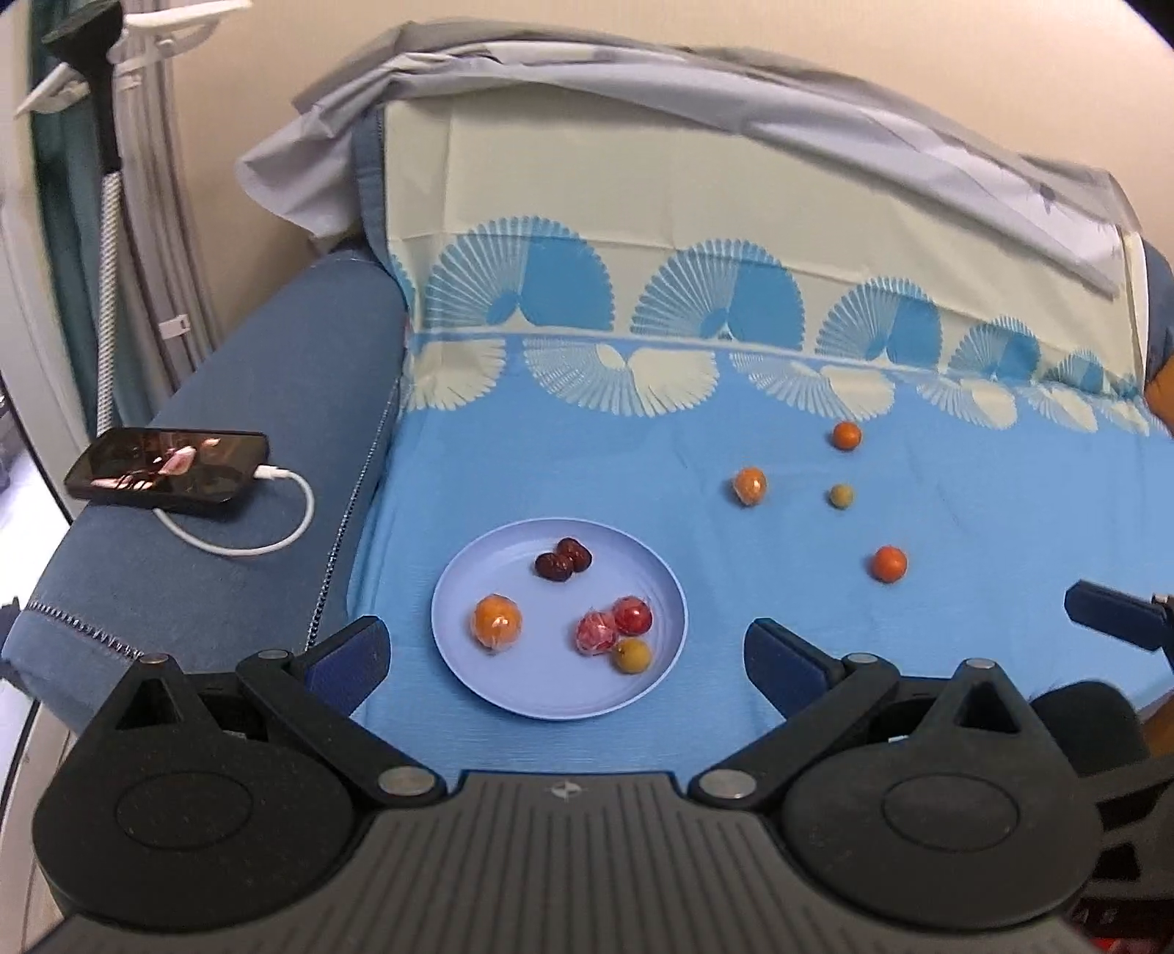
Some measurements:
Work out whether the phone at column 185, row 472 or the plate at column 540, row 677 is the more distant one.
Between the phone at column 185, row 472 and the plate at column 540, row 677, the more distant from the lens is the plate.

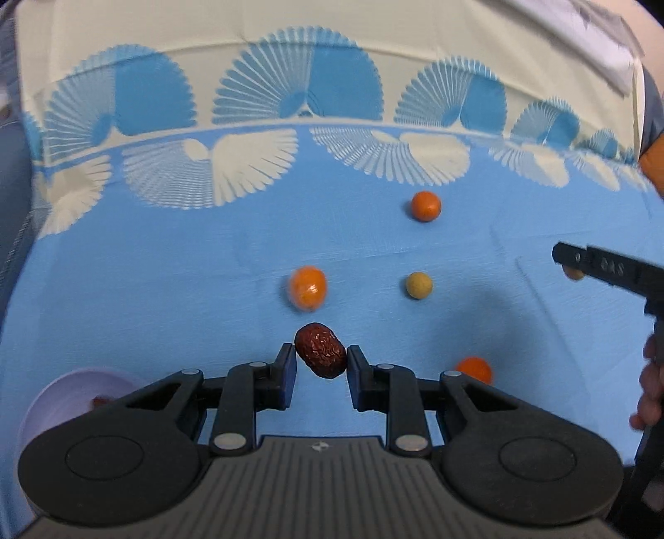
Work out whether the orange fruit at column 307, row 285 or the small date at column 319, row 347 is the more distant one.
Between the orange fruit at column 307, row 285 and the small date at column 319, row 347, the more distant from the lens is the orange fruit.

